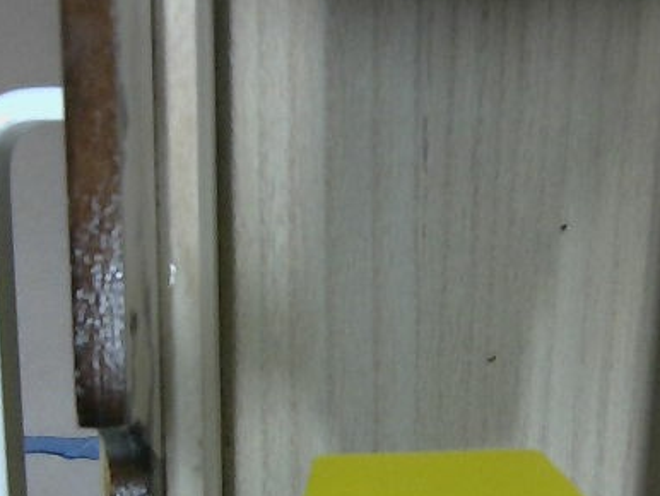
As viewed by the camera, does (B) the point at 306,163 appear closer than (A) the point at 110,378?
No

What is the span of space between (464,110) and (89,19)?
10.8 cm

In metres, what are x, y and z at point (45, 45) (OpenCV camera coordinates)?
(-0.112, -0.080, 0.326)

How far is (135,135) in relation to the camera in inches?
6.07

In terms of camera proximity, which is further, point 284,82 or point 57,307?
point 57,307

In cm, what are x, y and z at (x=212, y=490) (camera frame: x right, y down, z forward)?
(-3.0, 6.2, 20.1)

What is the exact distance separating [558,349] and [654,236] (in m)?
0.042

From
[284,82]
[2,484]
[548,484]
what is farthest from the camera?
[284,82]

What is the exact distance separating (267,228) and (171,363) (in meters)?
0.053

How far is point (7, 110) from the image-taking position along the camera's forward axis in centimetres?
17.9

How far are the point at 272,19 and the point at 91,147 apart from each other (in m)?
0.083

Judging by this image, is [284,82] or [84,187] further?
[284,82]

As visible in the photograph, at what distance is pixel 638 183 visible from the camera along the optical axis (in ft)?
0.723

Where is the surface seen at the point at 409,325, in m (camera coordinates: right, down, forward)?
(0.022, 0.022, 0.222)

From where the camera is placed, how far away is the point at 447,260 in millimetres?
220

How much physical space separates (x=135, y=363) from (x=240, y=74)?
0.089 m

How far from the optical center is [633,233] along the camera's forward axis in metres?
0.222

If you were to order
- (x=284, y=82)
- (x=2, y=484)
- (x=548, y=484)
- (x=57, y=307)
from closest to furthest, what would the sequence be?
1. (x=548, y=484)
2. (x=2, y=484)
3. (x=284, y=82)
4. (x=57, y=307)

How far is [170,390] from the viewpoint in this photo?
0.582 feet

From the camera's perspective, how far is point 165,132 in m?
0.172

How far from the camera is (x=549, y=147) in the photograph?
0.218 m

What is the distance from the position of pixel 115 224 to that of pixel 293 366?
0.089m

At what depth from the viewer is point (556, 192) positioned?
22.0cm
